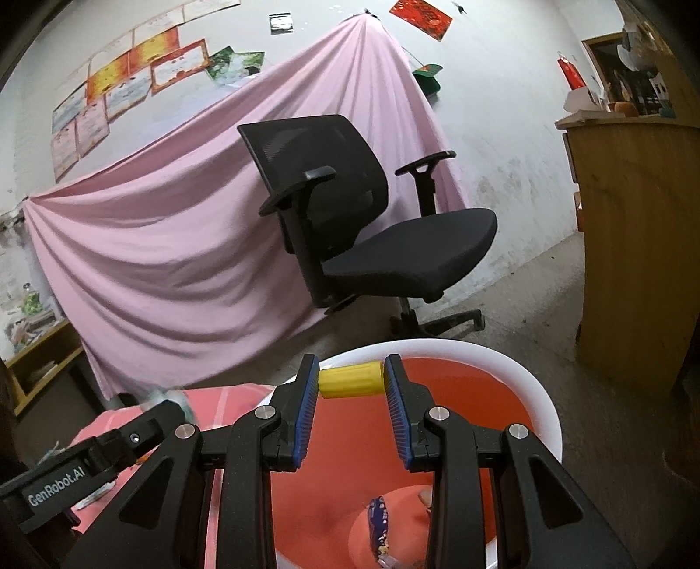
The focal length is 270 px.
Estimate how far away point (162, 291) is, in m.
0.827
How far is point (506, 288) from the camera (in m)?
1.192
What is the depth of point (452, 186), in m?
0.968
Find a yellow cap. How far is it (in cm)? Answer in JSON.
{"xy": [351, 385], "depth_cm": 11.4}
